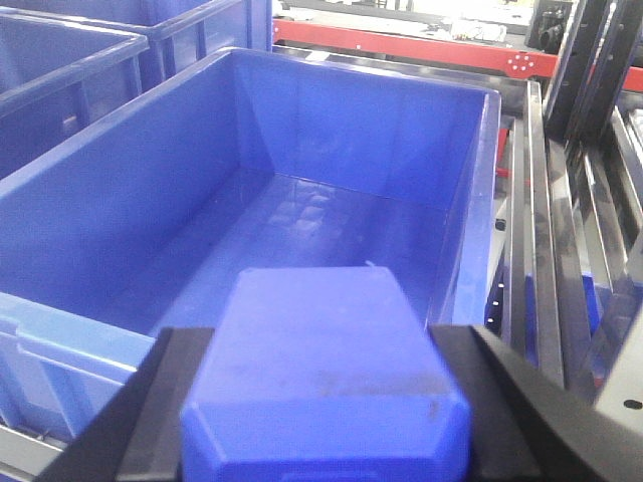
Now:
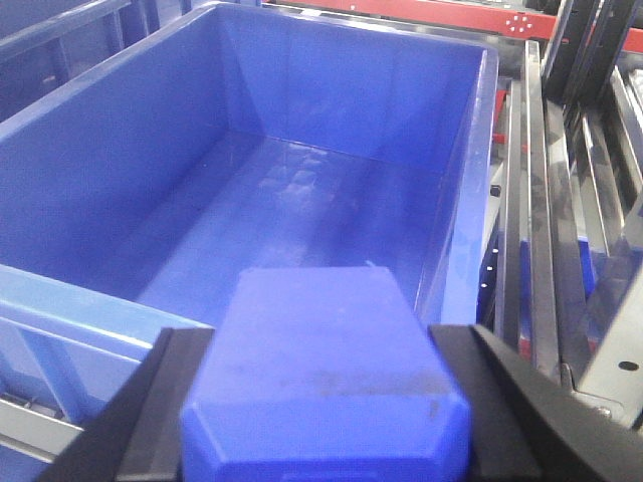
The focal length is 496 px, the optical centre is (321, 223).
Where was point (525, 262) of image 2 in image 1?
[531, 298]
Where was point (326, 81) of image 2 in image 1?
[334, 122]
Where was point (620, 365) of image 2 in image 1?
[625, 403]
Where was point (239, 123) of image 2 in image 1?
[250, 160]
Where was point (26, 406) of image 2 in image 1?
[39, 438]
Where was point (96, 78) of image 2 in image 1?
[117, 121]
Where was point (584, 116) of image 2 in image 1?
[585, 155]
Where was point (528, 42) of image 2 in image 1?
[530, 83]
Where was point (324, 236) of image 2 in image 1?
hidden
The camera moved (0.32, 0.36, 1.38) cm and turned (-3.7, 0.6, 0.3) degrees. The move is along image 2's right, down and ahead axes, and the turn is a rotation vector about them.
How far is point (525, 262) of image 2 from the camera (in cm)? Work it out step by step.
Same point in image 1: (531, 298)
Lens distortion: small
Corrected for the turn = (531, 298) rotated by (3.7, -0.6, -0.3) degrees = (524, 264)
Shift in y = 264 - 262 = 2 px, too small to triangulate
Depth by eye ≈ 51.8 cm
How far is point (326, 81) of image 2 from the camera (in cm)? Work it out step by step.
Same point in image 1: (334, 122)
Lens distortion: small
Corrected for the turn = (334, 122) rotated by (3.7, -0.6, -0.3) degrees = (328, 88)
Shift in y = 88 - 81 = 7 px, too small to triangulate
Depth by eye ≈ 61.8 cm
